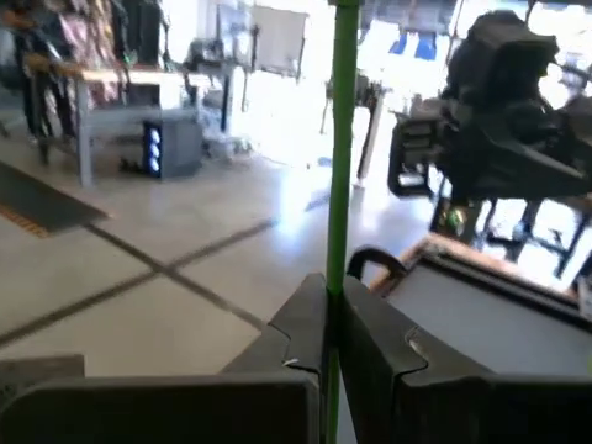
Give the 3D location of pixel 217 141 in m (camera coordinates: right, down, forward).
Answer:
(-0.858, -0.882, 4.372)

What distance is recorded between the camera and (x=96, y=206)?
276.9 cm

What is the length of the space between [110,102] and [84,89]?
385 millimetres

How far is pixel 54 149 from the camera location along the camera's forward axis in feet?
12.027

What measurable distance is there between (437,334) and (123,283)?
1786 millimetres

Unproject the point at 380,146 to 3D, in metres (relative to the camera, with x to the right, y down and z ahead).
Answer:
(0.947, -0.853, 4.505)

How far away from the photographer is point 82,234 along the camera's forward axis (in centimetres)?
236.9

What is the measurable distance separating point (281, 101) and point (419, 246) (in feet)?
14.898

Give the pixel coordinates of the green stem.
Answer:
(337, 160)

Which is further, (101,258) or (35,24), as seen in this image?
(35,24)

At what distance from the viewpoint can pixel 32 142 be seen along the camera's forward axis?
12.309 ft

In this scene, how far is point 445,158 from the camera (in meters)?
0.274

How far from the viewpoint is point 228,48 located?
4341 millimetres

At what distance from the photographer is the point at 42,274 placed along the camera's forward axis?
1.952 metres

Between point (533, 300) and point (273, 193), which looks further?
point (273, 193)

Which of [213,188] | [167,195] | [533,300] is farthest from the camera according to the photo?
[213,188]

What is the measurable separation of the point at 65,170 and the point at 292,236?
198.3 cm

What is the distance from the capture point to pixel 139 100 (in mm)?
3422
